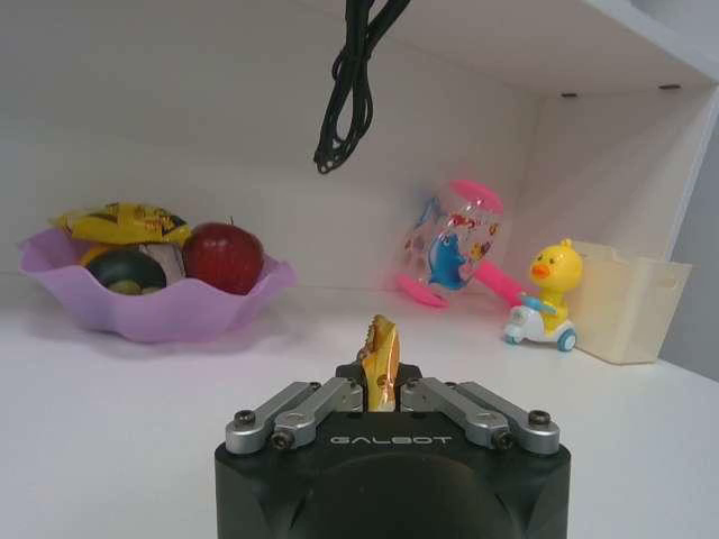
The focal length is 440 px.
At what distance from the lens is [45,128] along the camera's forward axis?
43.1 cm

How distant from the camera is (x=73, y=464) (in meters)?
0.211

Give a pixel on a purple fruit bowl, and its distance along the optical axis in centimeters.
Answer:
(157, 303), 31.2 centimeters

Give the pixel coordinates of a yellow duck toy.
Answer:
(545, 298)

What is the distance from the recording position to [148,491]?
203 mm

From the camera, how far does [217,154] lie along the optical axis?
1.683 feet

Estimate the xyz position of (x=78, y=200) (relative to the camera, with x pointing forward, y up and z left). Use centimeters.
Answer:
(46.0, 7.7, 29.0)

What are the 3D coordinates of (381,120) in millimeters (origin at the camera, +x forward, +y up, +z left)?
(598, 208, -38)

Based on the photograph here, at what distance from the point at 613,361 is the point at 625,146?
30.9cm

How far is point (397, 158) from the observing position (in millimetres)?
624

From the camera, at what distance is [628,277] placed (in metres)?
0.500

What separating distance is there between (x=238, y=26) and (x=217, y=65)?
0.162ft

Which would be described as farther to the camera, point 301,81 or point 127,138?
point 301,81

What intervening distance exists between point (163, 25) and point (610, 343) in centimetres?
60.9

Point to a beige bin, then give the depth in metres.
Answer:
[635, 303], 0.499 metres

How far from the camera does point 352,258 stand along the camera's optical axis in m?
0.633

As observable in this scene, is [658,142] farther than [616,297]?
Yes

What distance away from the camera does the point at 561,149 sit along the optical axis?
70.2cm

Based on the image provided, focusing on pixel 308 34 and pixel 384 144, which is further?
pixel 384 144

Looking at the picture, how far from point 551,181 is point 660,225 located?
18.6 centimetres
